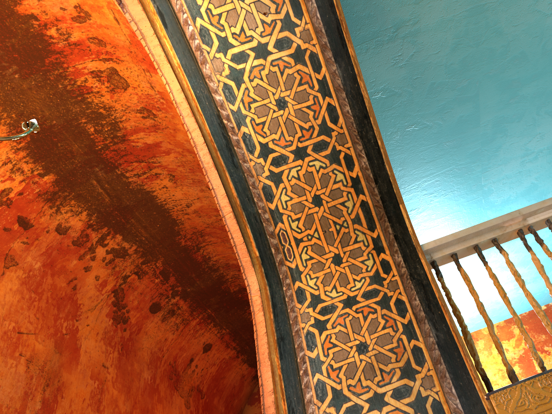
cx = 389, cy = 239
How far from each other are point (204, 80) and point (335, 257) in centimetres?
145

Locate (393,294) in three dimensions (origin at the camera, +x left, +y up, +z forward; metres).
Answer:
(-0.05, -0.35, 2.96)

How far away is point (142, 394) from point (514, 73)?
4.98 metres

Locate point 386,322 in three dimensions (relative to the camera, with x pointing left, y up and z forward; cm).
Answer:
(-1, -51, 284)

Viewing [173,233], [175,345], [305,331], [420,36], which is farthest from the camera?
[175,345]

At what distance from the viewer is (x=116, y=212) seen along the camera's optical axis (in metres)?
4.64

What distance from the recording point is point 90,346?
4.45 meters

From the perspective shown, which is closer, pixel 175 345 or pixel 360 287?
pixel 360 287

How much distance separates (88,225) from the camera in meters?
4.47

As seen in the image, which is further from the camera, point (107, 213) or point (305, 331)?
point (107, 213)

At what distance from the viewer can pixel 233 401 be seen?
7.09 meters

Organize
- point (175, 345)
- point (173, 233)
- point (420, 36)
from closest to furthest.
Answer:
1. point (420, 36)
2. point (173, 233)
3. point (175, 345)

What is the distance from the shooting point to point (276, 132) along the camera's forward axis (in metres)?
3.13

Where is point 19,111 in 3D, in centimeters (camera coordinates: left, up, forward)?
(298, 103, 370)

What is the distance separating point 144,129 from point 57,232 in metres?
1.24

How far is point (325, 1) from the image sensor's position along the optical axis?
292 centimetres

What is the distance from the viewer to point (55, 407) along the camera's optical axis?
378 cm

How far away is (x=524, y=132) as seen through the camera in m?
4.55

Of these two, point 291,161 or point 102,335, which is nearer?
point 291,161

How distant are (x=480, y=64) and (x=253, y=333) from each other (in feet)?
16.5

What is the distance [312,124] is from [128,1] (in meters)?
1.27

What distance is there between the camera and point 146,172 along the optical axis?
15.0ft

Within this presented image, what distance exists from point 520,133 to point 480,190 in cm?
74
